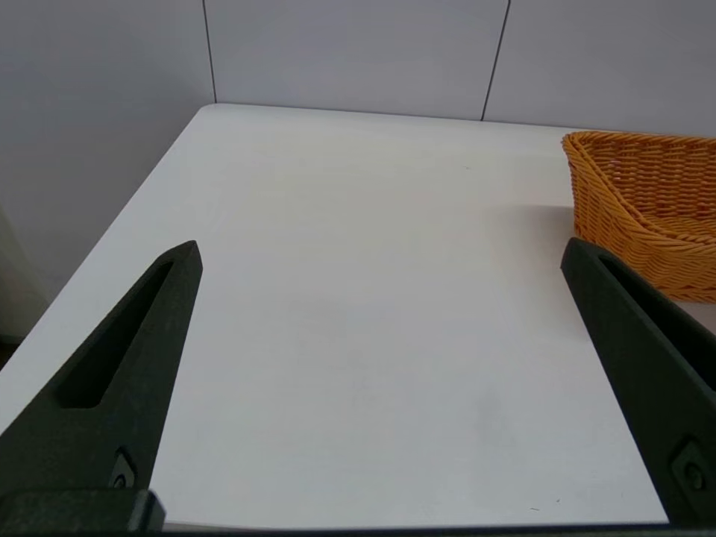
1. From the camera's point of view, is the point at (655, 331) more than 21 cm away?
nope
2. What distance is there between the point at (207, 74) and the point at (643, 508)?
71 cm
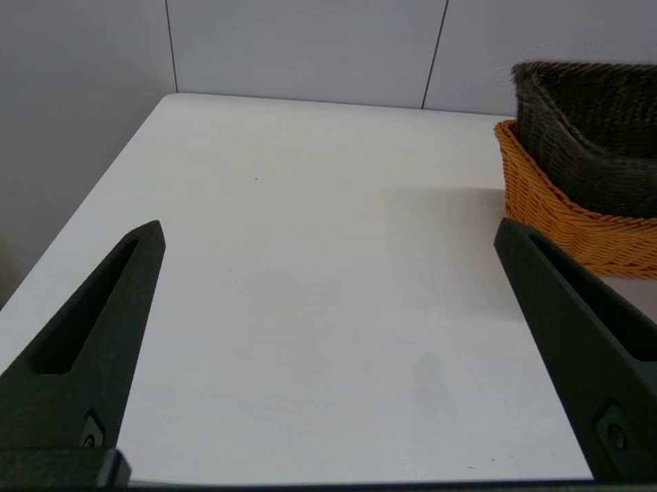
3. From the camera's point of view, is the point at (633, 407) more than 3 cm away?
yep
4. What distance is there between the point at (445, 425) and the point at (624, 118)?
43 cm
